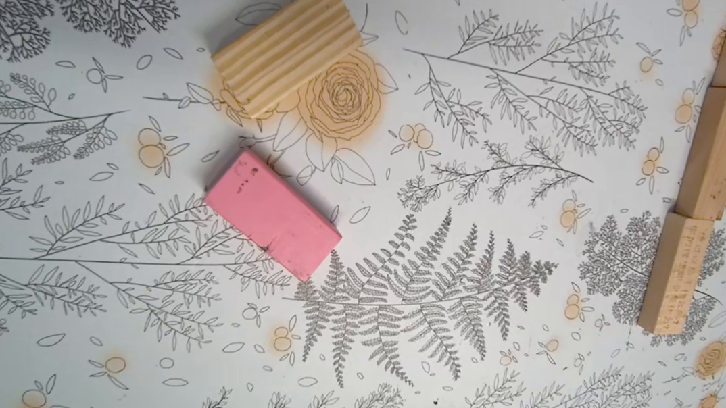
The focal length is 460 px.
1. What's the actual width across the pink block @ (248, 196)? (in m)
Close to 0.029 m.
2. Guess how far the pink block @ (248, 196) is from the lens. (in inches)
Roughly 8.1 in from the viewpoint.
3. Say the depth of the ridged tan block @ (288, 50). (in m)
Maybe 0.196 m.
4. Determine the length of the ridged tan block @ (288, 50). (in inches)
2.4 in or so.
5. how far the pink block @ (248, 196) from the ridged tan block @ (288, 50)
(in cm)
Looks like 6.3 cm.
